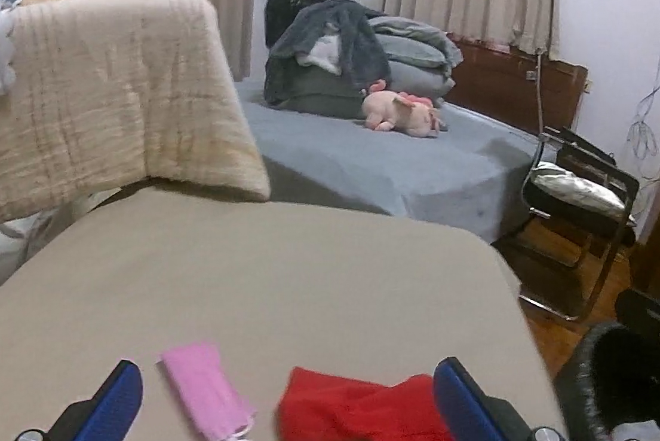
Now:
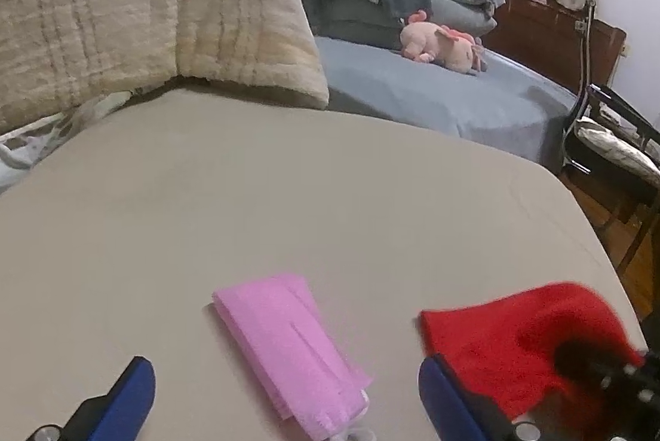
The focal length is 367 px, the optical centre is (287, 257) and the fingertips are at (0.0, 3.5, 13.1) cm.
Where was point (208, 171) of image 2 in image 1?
[164, 263]
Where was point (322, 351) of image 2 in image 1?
[221, 390]
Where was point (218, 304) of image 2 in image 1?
[164, 361]
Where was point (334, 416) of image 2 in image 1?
[224, 429]
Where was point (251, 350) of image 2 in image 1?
[180, 389]
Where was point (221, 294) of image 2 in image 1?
[165, 355]
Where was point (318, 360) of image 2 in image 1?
[217, 395]
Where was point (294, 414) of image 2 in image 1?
[201, 428]
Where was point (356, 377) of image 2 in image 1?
[243, 407]
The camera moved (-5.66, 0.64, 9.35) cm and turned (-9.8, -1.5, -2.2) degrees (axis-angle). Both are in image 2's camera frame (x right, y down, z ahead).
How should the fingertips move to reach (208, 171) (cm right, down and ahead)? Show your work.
In image 1: (164, 263)
Lens distortion: too large to triangulate
Depth by eye ≈ 28.1 cm
Right of the camera ≈ -6.3 cm
Down from the camera ≈ -6.8 cm
From the fingertips = (right, down, depth) - fingertips = (-6.3, -6.8, 28.1) - (0.0, 3.5, 13.1) = (-6.3, -10.3, 15.0) cm
Between the fingers? no
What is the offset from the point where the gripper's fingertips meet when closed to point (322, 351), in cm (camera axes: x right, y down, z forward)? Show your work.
In image 1: (221, 390)
Lens distortion: too large to triangulate
Depth by eye ≈ 15.5 cm
Right of the camera = (x - centre x) × depth / focal length = (322 - 287) × 15.5 / 367 = 1.5 cm
Down from the camera = (y - centre y) × depth / focal length = (351 - 257) × 15.5 / 367 = 4.0 cm
From the fingertips = (right, down, depth) - fingertips = (1.5, 4.0, 15.5) - (0.0, 3.5, 13.1) = (1.5, 0.5, 2.4) cm
Between the fingers? no
